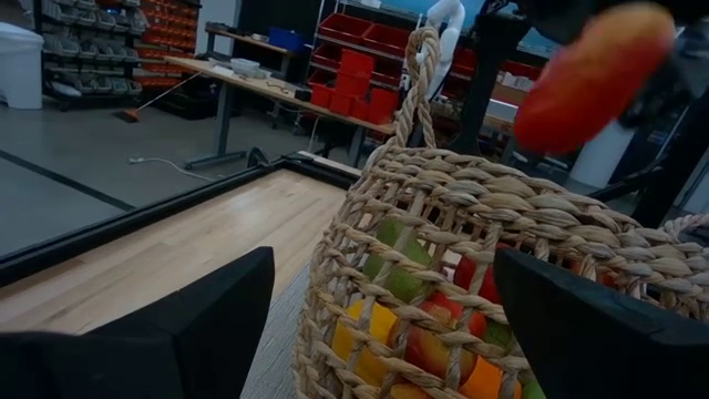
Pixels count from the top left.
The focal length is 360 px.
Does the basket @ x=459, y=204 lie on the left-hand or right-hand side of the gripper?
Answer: Right
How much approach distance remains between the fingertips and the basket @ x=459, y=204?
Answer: 3.1 in
